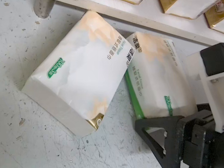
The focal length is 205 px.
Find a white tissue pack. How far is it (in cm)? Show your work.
Location: (157, 72)
Edges: (126, 82), (182, 68)
Size in pixels = sqrt((182 - 126)^2 + (82 - 68)^2) = 58 px
Actual size: about 9.1 cm
Depth = focal length * actual size / size in pixels = 205 * 9.1 / 58 = 32.2 cm
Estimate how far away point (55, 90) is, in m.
0.207
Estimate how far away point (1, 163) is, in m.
0.207
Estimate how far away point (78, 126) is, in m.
0.231
